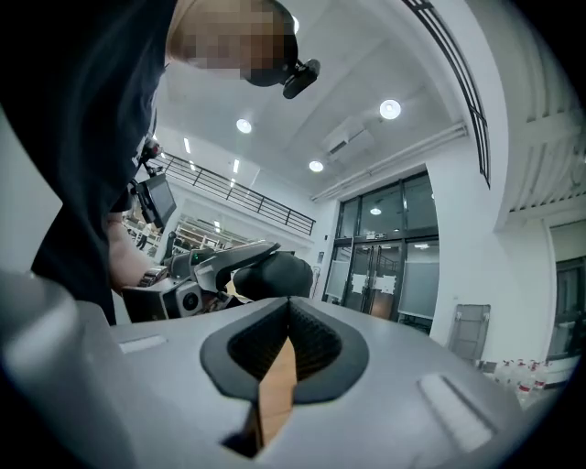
Q: How far back from the lens is the case at (273, 274)? Measure in m.
A: About 0.15 m
Q: Depth to the spot at pixel (276, 221), please. Measure in m.
A: About 4.87 m
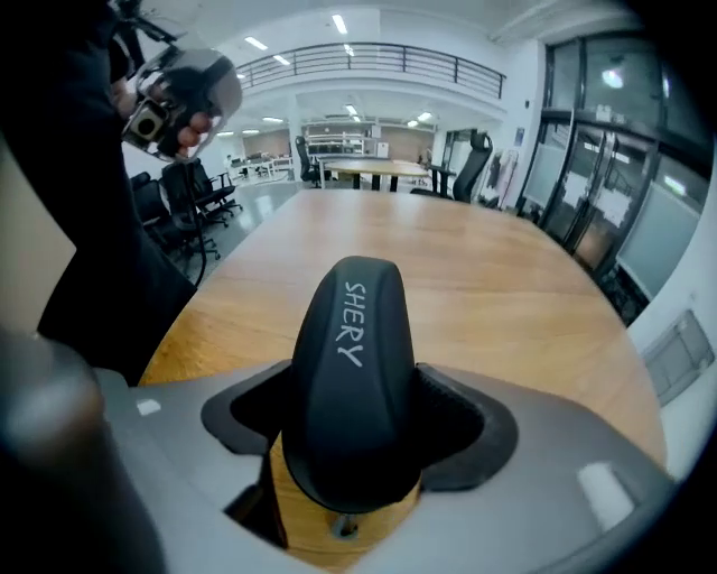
Q: How far back from the lens is the spot at pixel (489, 271)? Measure in m.
A: About 0.25 m
Q: Depth to the spot at pixel (371, 318), please. Measure in m.
A: About 0.10 m
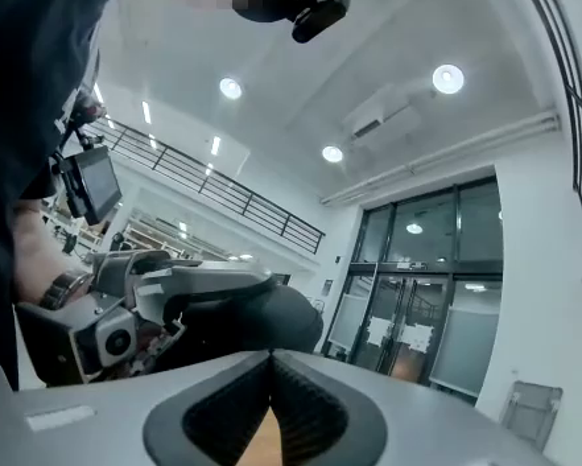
Q: How far back from the lens is the spot at pixel (312, 78)? Measure in m.
A: About 3.19 m
Q: Depth to the case at (279, 312), please. Measure in m.
A: About 0.13 m
